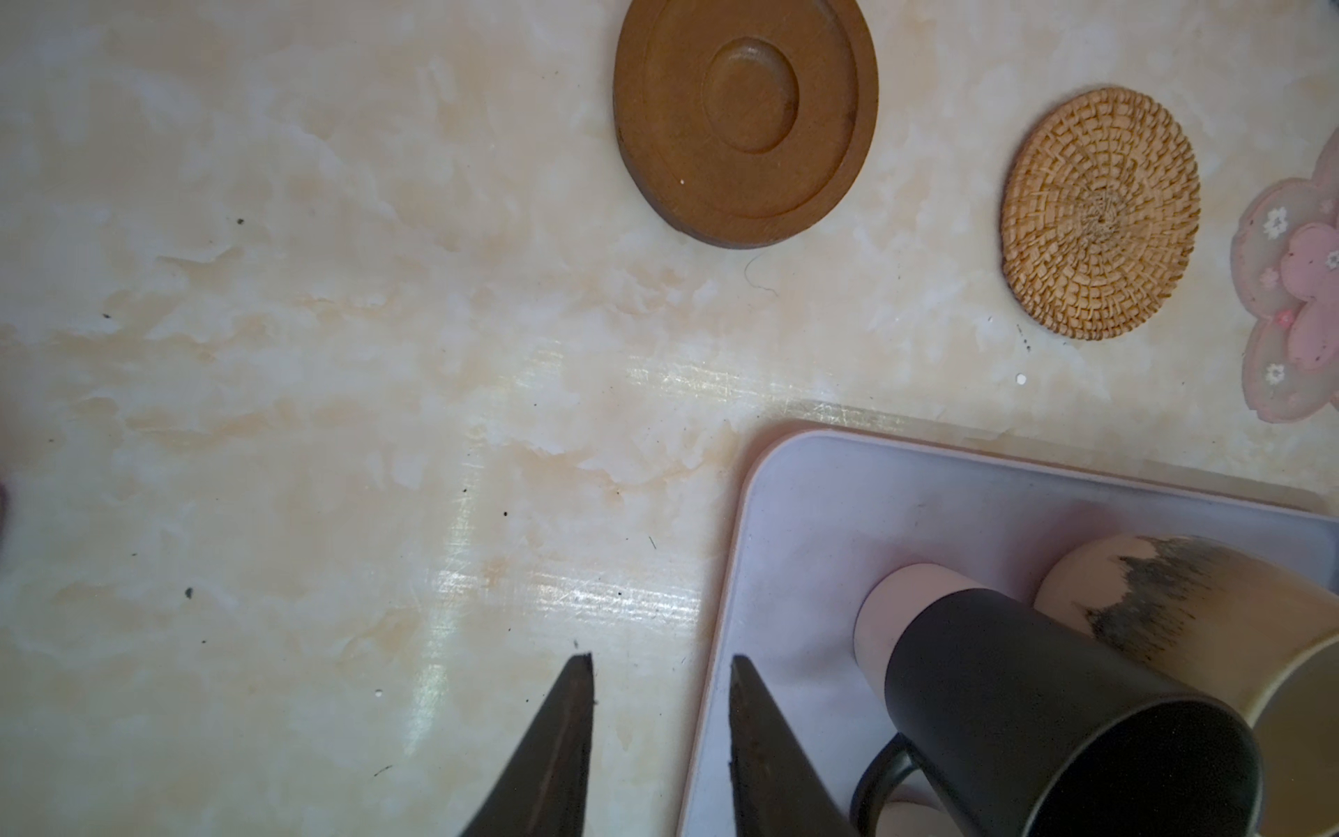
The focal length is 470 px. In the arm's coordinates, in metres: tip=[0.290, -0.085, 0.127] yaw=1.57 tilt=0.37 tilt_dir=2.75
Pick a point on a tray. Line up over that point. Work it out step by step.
Tray: pixel (853, 507)
Going straight down, the gripper lands at: (616, 496)
Offset right in the picture ≈ 0.114 m
Offset up in the picture ≈ -0.010 m
Picture right, in the arm's axes = (cos(yaw), sin(yaw)) = (cos(1.57), sin(1.57)) = (0.001, 1.000)
Picture up, in the arm's axes = (-sin(yaw), cos(yaw)) = (-1.000, 0.001)
Move = offset right × picture right + offset up × picture up = 0.114 × (0.001, 1.000) + (-0.010) × (-1.000, 0.001) = (0.010, 0.114) m
Goal = tip + move = (0.290, -0.085) + (0.010, 0.114) = (0.300, 0.029) m
Distance to move = √(0.010² + 0.114²) = 0.114 m
Lined up before moving (within 0.02 m)? 0.114 ≥ 0.02, so no
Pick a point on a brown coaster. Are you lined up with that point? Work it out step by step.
Brown coaster: pixel (746, 82)
Going straight down, the gripper lands at: (616, 496)
Offset right in the picture ≈ 0.056 m
Offset up in the picture ≈ 0.162 m
Picture right, in the arm's axes = (cos(yaw), sin(yaw)) = (cos(1.57), sin(1.57)) = (0.001, 1.000)
Picture up, in the arm's axes = (-sin(yaw), cos(yaw)) = (-1.000, 0.001)
Move = offset right × picture right + offset up × picture up = 0.056 × (0.001, 1.000) + 0.162 × (-1.000, 0.001) = (-0.162, 0.056) m
Goal = tip + move = (0.290, -0.085) + (-0.162, 0.056) = (0.128, -0.029) m
Distance to move = √((-0.162)² + 0.056²) = 0.171 m
Lined up (within 0.02 m)? 0.171 ≥ 0.02, so no
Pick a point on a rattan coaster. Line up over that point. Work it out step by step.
Rattan coaster: pixel (1099, 219)
Going straight down, the gripper lands at: (616, 496)
Offset right in the picture ≈ 0.233 m
Offset up in the picture ≈ 0.118 m
Picture right, in the arm's axes = (cos(yaw), sin(yaw)) = (cos(1.57), sin(1.57)) = (0.001, 1.000)
Picture up, in the arm's axes = (-sin(yaw), cos(yaw)) = (-1.000, 0.001)
Move = offset right × picture right + offset up × picture up = 0.233 × (0.001, 1.000) + 0.118 × (-1.000, 0.001) = (-0.118, 0.233) m
Goal = tip + move = (0.290, -0.085) + (-0.118, 0.233) = (0.172, 0.148) m
Distance to move = √((-0.118)² + 0.233²) = 0.261 m
Lined up before moving (within 0.02 m)? 0.261 ≥ 0.02, so no
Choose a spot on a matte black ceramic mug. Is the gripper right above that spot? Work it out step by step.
Matte black ceramic mug: pixel (1057, 742)
Going straight down, the gripper lands at: (616, 496)
Offset right in the picture ≈ 0.121 m
Offset up in the picture ≈ -0.045 m
Picture right, in the arm's axes = (cos(yaw), sin(yaw)) = (cos(1.57), sin(1.57)) = (0.001, 1.000)
Picture up, in the arm's axes = (-sin(yaw), cos(yaw)) = (-1.000, 0.001)
Move = offset right × picture right + offset up × picture up = 0.121 × (0.001, 1.000) + (-0.045) × (-1.000, 0.001) = (0.045, 0.121) m
Goal = tip + move = (0.290, -0.085) + (0.045, 0.121) = (0.335, 0.036) m
Distance to move = √(0.045² + 0.121²) = 0.129 m
Lined up (within 0.02 m)? 0.129 ≥ 0.02, so no
